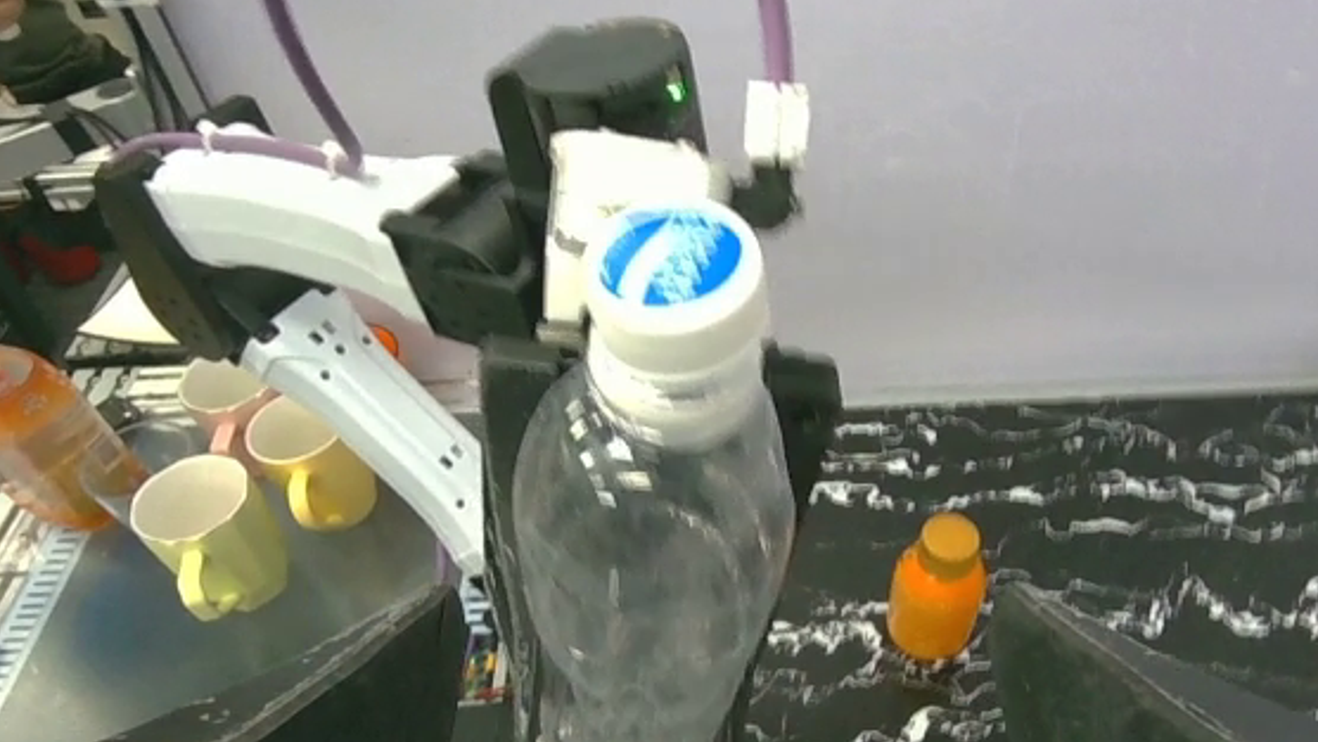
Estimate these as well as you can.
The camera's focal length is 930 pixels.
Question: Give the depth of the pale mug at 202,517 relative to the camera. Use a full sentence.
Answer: The pale mug at 202,517 lies at roughly 67.9 cm from the camera.

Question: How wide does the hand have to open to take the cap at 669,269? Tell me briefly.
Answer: The width of the cap at 669,269 is 2.8 cm.

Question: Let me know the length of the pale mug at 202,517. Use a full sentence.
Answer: The length of the pale mug at 202,517 is about 12.5 cm.

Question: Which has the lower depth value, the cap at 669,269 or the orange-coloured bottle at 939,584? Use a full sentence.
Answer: Of the orange-coloured bottle at 939,584 and the cap at 669,269, the one nearer the lens is the cap.

